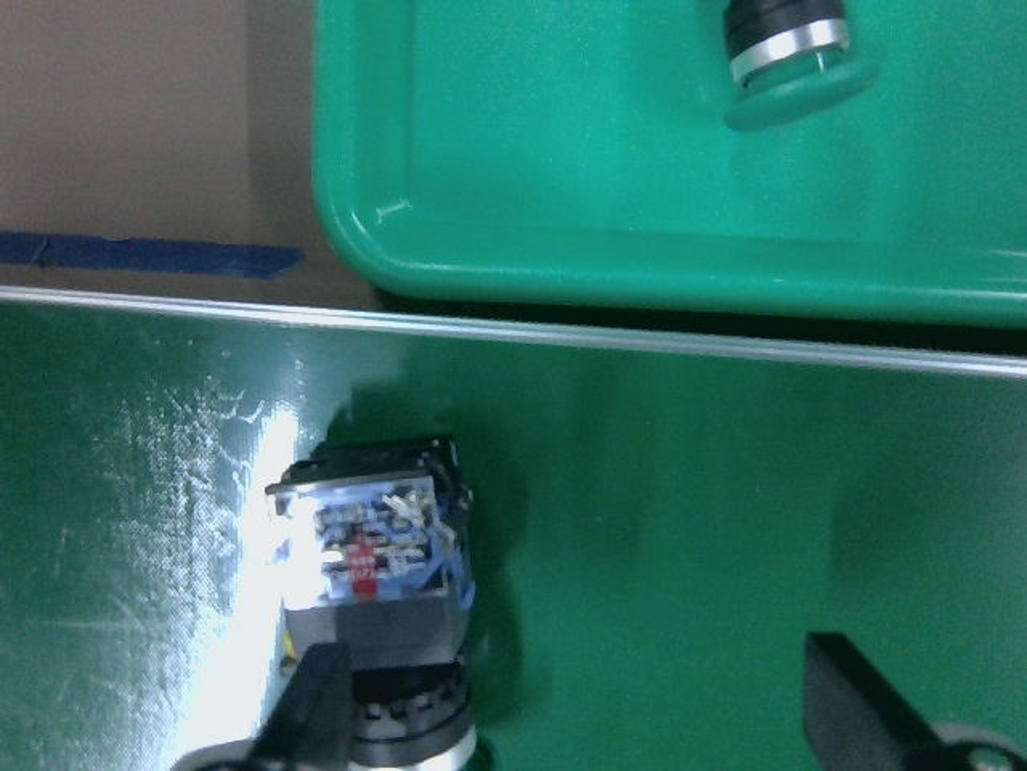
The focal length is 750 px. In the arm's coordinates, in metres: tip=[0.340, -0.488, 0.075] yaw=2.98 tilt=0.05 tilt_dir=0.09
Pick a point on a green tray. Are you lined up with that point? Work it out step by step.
Green tray: pixel (515, 151)
Going straight down, the gripper lands at: (570, 625)
Offset right in the picture ≈ -0.012 m
Offset up in the picture ≈ 0.119 m
Picture right, in the arm's axes = (cos(yaw), sin(yaw)) = (cos(2.98), sin(2.98)) = (-0.987, 0.161)
Picture up, in the arm's axes = (-sin(yaw), cos(yaw)) = (-0.161, -0.987)
Move = offset right · picture right + offset up · picture up = -0.012 · (-0.987, 0.161) + 0.119 · (-0.161, -0.987) = (-0.007, -0.119) m
New position = tip + move = (0.340, -0.488) + (-0.007, -0.119) = (0.333, -0.607) m
Distance to move = √((-0.007)² + (-0.119)²) = 0.119 m
Lined up (within 0.02 m)? 0.119 ≥ 0.02, so no
